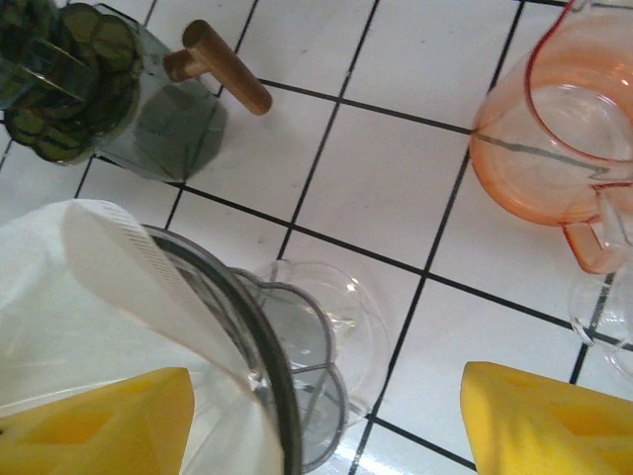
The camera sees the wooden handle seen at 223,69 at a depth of 235mm.
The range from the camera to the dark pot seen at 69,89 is 158mm.
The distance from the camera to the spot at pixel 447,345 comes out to 248mm.
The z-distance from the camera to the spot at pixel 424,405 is 246mm.
